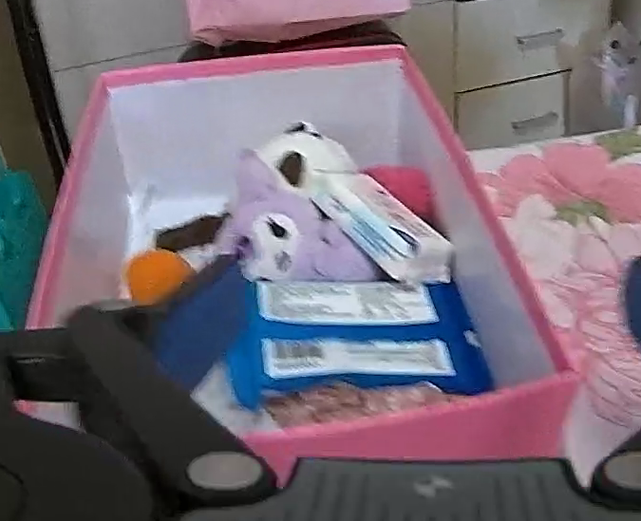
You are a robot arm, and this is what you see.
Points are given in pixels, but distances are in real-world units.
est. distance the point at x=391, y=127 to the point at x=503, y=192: 9.6 cm
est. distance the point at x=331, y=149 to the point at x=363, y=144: 5.7 cm
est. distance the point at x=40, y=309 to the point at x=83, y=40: 88.1 cm
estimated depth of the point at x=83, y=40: 104.4 cm
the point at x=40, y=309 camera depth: 28.4 cm
